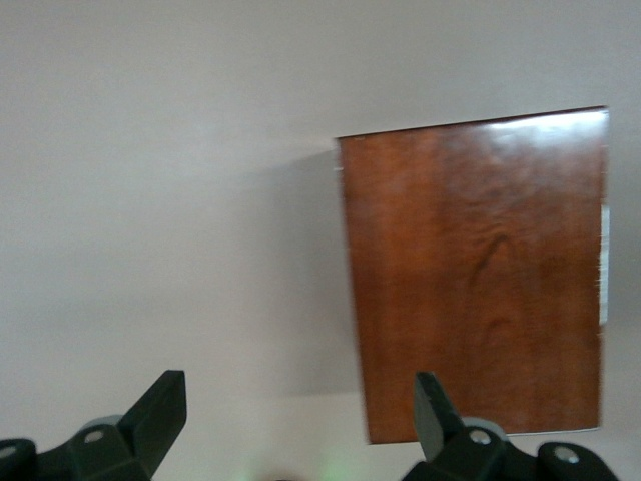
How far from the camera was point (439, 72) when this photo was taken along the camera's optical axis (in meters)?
0.56

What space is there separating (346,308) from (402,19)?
43.7 cm

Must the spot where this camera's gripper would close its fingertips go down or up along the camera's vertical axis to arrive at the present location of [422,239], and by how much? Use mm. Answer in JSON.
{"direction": "up", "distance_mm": 67}

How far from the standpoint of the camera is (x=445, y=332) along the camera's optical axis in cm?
41.0

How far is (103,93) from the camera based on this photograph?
0.59 meters

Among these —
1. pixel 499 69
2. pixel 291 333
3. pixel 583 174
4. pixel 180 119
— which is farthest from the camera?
pixel 291 333

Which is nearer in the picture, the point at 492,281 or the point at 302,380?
the point at 492,281

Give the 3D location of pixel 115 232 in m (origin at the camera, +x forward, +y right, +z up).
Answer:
(0.632, -0.341, 0.019)

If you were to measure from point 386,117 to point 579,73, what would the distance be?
279mm

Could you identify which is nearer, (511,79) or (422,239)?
(422,239)

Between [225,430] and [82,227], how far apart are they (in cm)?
42.6

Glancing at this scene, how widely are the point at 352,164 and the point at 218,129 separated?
295mm

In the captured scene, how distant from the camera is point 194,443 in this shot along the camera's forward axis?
0.70 meters

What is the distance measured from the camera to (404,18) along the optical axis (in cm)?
54.6

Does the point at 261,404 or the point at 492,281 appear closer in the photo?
the point at 492,281

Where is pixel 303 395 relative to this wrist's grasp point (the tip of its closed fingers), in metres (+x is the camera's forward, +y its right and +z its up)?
(0.503, -0.024, -0.197)

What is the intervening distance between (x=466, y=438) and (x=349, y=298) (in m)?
0.53

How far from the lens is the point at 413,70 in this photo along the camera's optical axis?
558 mm

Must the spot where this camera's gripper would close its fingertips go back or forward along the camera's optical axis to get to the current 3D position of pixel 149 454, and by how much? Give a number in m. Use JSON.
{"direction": "back", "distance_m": 0.042}

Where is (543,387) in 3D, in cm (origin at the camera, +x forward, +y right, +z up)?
(41.4, 23.6, -15.3)

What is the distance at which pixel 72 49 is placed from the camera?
580 millimetres

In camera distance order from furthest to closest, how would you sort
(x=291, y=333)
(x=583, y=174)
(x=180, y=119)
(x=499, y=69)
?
(x=291, y=333) > (x=180, y=119) > (x=499, y=69) > (x=583, y=174)

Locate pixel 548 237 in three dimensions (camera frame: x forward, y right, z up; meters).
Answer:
(0.386, 0.225, 0.007)

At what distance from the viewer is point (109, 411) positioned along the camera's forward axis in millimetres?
698

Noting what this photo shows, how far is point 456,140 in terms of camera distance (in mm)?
373

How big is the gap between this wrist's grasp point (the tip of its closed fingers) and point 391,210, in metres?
0.26

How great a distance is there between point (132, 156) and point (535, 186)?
0.56 metres
